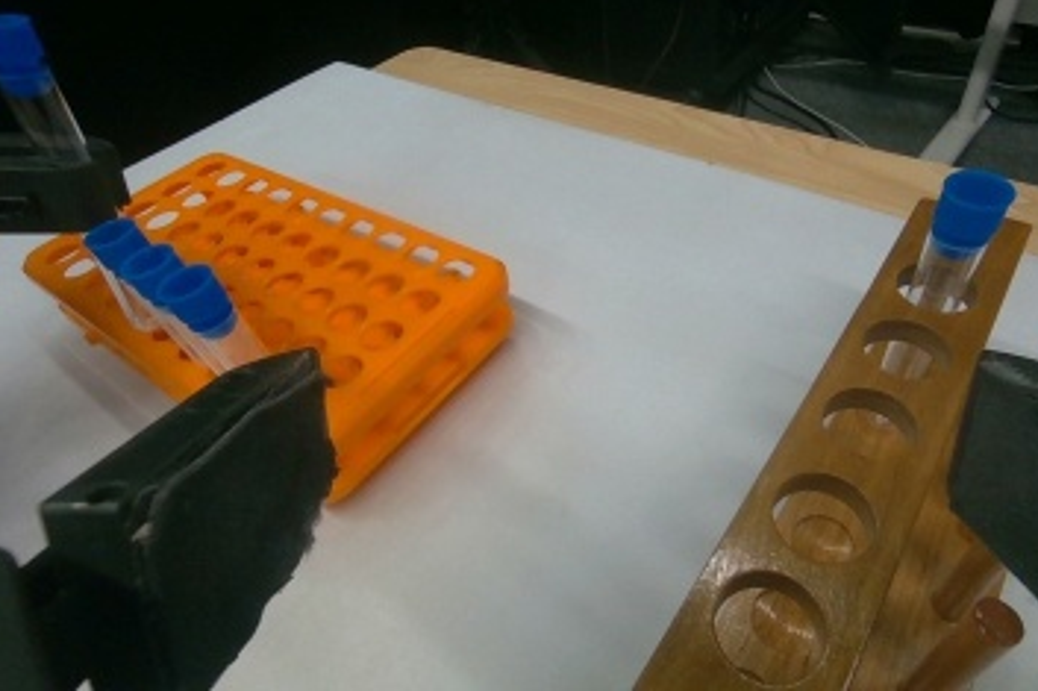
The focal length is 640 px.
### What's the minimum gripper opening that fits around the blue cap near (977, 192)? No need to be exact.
16 mm

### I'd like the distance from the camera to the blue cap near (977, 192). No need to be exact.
159 mm

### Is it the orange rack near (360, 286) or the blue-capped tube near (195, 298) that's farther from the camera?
the orange rack

